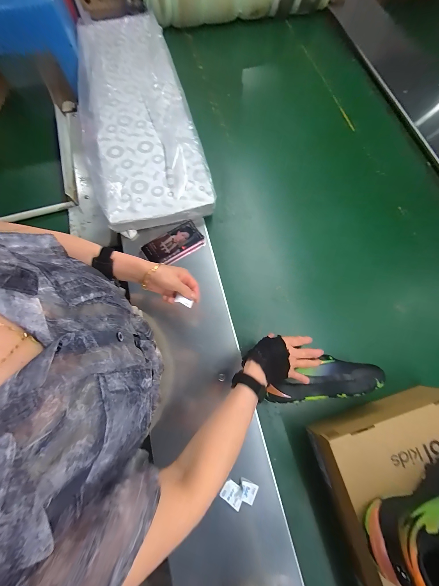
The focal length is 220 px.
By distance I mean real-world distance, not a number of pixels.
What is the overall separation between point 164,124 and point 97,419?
0.80 m

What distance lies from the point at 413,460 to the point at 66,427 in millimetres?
548

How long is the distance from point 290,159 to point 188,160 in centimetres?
56.9

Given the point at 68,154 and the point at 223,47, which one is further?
the point at 223,47

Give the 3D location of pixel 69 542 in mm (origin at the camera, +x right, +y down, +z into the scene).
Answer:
(-107, 178, 155)

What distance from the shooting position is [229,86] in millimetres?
900

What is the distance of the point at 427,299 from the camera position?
0.60m

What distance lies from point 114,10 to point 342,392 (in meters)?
1.58

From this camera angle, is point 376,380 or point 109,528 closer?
point 109,528

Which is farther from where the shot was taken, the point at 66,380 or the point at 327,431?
the point at 327,431

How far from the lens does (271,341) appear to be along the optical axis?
1.428 feet

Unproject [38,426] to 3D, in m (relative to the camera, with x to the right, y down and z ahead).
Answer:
(-0.134, 0.099, 0.161)

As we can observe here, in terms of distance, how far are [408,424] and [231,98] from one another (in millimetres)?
1211

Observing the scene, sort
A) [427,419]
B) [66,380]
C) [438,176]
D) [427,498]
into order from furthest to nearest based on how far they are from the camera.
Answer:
[438,176] → [427,419] → [427,498] → [66,380]

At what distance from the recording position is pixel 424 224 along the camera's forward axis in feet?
2.21

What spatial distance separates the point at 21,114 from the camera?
82.0 centimetres

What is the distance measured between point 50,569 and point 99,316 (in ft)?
0.64

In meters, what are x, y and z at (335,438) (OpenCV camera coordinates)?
(0.215, 0.269, 0.402)

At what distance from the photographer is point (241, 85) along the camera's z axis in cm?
90.5

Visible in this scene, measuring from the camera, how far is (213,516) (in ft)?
1.99

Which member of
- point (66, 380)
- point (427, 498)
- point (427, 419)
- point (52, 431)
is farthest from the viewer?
point (427, 419)

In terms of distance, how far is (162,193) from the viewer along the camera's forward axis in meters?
0.60

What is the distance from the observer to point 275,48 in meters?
0.87
